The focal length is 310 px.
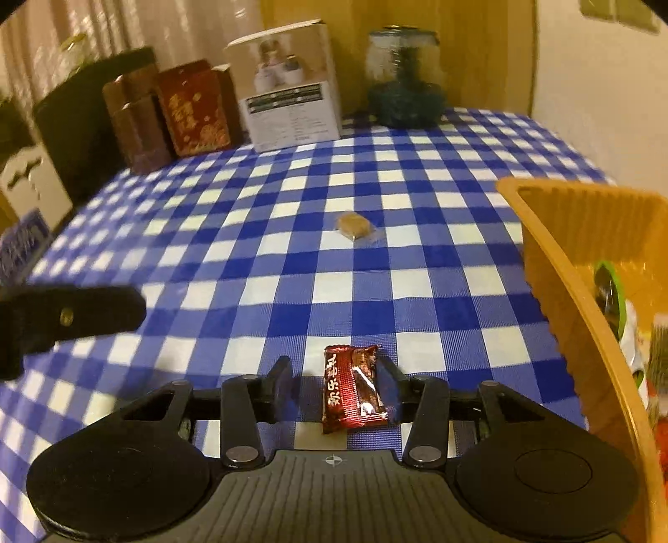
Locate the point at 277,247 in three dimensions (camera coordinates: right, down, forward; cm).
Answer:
(-4.7, -3.6, 26.6)

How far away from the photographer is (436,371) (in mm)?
167

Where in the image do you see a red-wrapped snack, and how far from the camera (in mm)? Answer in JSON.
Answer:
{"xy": [352, 388], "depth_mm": 136}

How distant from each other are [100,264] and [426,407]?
37.5 centimetres

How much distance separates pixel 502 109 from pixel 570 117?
0.160 m

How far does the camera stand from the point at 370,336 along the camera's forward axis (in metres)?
0.191

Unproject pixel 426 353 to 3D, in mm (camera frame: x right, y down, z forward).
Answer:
(56, 38, 177)

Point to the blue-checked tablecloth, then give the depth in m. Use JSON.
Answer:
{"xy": [438, 176], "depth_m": 0.321}

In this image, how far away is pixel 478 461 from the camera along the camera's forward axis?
0.052 meters

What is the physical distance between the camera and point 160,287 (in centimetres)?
25.2

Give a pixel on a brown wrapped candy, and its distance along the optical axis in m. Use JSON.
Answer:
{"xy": [355, 225], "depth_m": 0.257}

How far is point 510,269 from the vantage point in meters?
0.212

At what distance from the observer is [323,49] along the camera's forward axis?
12.89 inches

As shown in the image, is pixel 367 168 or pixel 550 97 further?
pixel 550 97

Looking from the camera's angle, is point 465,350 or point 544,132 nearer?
point 465,350

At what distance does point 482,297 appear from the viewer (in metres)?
0.198

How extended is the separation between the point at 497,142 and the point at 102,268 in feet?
1.815

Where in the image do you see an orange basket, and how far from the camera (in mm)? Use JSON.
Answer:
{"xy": [584, 259], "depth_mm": 198}

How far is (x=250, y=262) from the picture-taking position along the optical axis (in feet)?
0.843

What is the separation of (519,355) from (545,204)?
0.108 m

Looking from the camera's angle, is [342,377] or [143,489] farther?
[342,377]
